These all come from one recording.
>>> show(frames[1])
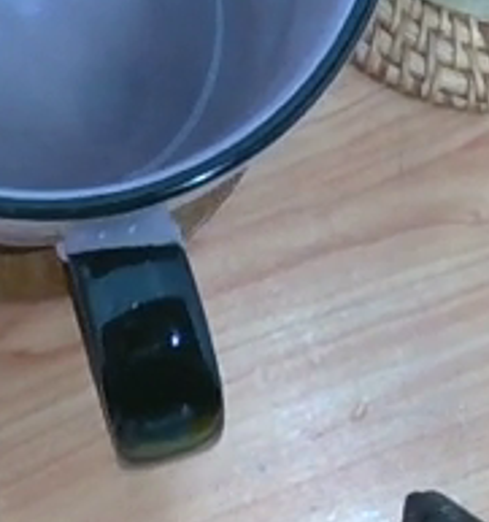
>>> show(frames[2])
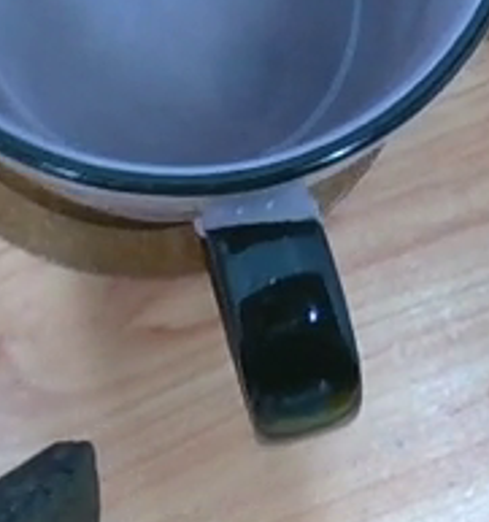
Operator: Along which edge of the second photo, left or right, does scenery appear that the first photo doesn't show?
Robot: left
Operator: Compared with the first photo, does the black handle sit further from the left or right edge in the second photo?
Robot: left
